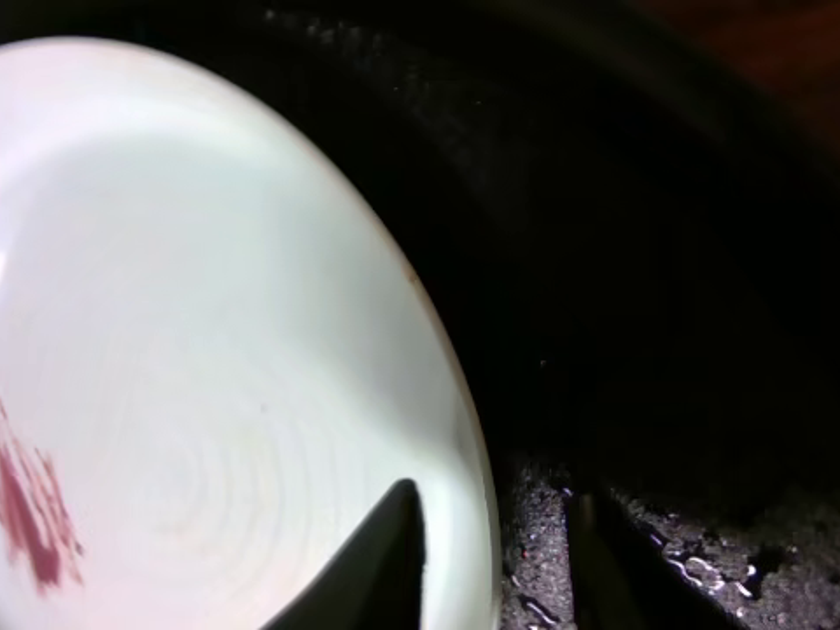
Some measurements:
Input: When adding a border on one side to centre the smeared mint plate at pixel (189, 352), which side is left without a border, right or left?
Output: right
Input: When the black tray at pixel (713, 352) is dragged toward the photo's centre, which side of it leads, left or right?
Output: left
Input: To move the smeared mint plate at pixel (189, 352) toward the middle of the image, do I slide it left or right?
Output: right
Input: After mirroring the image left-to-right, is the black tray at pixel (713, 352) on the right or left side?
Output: left
